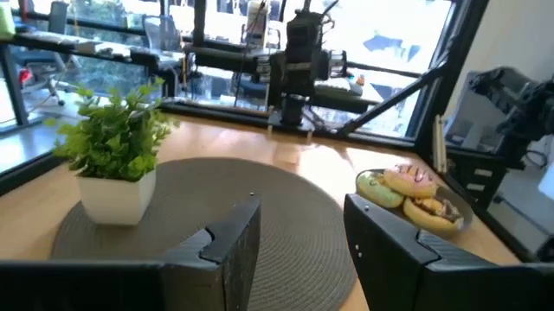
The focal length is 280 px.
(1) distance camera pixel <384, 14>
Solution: 276.4 cm
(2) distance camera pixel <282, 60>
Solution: 55.8 cm
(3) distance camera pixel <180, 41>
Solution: 293.3 cm
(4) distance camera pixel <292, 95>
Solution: 72.9 cm
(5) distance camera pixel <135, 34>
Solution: 289.1 cm
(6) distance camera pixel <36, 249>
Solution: 29.7 cm
